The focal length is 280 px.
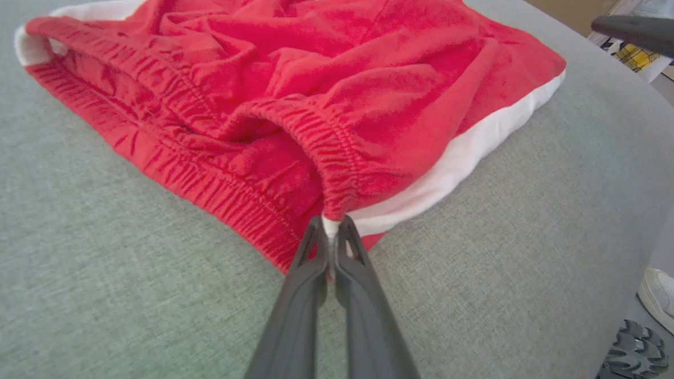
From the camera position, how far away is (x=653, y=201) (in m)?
0.213

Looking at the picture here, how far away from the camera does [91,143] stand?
130mm

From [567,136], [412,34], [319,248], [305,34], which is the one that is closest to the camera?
[319,248]

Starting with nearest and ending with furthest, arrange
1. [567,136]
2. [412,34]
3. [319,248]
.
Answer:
[319,248], [412,34], [567,136]

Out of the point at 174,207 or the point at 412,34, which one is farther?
the point at 412,34

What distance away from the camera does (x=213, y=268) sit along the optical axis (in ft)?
0.371

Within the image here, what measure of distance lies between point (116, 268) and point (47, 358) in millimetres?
33

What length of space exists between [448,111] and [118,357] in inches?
7.44

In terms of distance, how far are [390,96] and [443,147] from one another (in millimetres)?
41

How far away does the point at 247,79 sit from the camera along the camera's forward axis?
15.1cm

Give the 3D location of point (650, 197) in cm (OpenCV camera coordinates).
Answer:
(25.6, 0.6, 21.5)

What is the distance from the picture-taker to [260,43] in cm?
17.1

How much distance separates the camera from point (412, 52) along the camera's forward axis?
7.24 inches

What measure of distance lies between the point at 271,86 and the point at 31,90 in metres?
0.129

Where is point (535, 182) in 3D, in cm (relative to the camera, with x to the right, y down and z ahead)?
(13.2, -0.4, 18.4)

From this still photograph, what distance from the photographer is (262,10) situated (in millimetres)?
186

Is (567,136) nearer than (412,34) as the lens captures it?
No

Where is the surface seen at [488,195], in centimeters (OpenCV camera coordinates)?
(9.1, 0.4, 16.8)

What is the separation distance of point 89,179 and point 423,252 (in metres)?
0.155

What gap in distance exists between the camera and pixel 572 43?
35.3 centimetres

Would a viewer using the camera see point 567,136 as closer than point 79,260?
No

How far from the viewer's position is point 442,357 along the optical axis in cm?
11.9

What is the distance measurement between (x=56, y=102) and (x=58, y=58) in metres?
0.023
